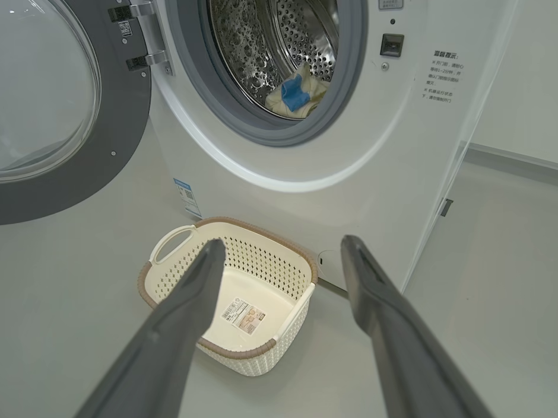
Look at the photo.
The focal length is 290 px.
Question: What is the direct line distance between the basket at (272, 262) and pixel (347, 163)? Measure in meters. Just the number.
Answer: 0.277

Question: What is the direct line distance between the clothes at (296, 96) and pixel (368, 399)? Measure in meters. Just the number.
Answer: 0.537

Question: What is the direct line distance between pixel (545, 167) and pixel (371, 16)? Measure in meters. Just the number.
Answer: 0.922

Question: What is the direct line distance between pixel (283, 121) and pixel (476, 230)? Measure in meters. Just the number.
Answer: 0.572

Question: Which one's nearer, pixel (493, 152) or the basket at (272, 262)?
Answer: basket at (272, 262)

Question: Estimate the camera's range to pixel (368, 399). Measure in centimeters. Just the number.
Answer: 47.2

